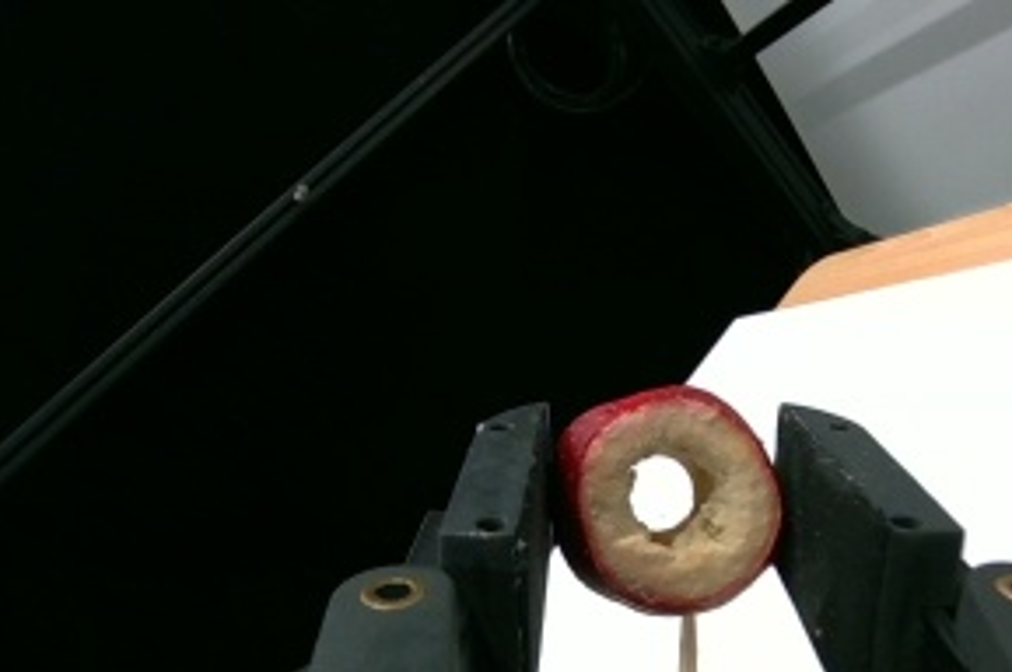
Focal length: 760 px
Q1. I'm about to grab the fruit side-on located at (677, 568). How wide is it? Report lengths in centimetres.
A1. About 2.4 cm.

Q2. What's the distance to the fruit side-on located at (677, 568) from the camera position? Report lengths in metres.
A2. 0.081 m or so.

